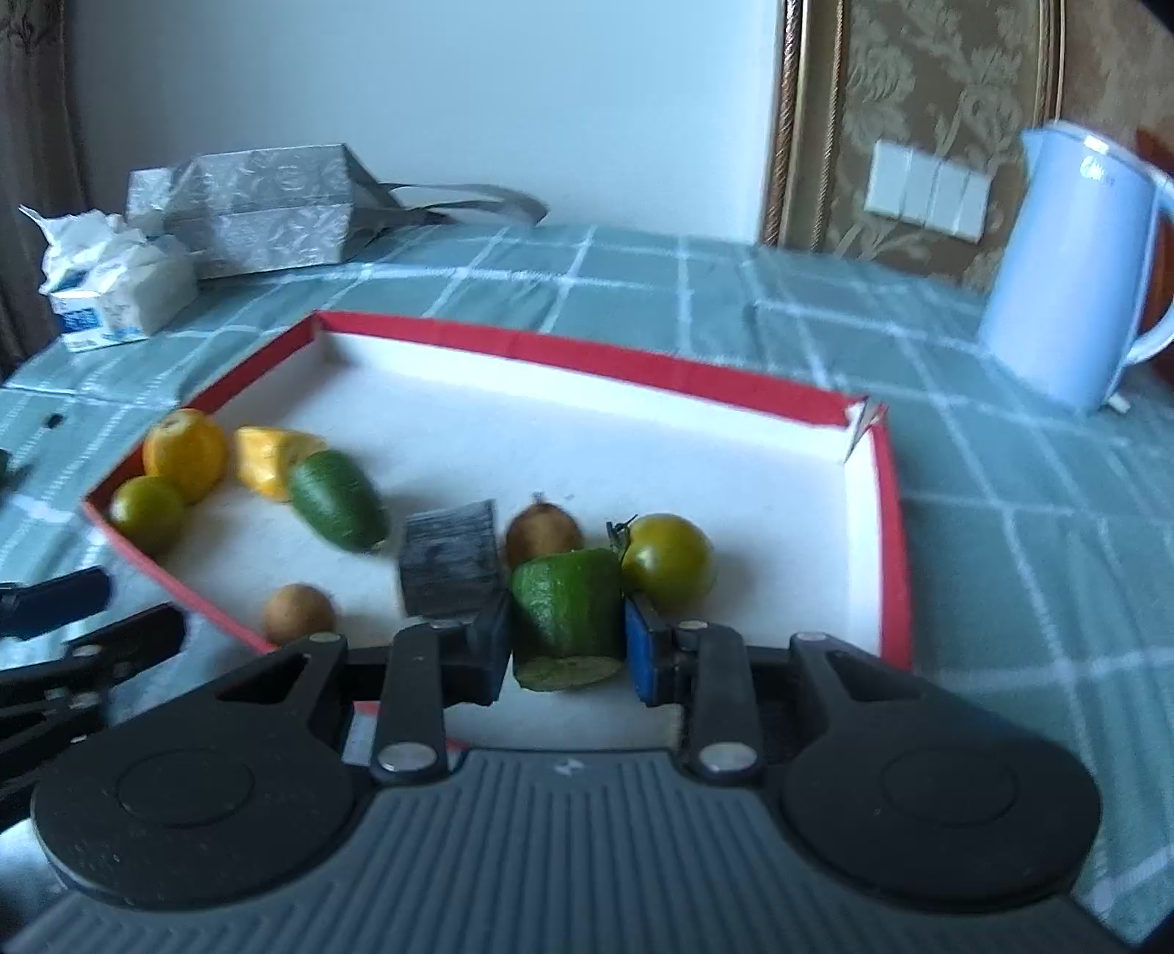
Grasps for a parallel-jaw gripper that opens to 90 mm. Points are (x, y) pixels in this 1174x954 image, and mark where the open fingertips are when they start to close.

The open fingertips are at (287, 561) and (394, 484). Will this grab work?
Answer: Yes

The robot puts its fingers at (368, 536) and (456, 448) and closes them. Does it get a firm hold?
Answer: No

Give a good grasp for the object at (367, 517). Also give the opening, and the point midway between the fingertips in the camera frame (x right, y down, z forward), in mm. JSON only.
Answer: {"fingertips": [[293, 561], [401, 498]], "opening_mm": 52, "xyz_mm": [-85, 24, 201]}

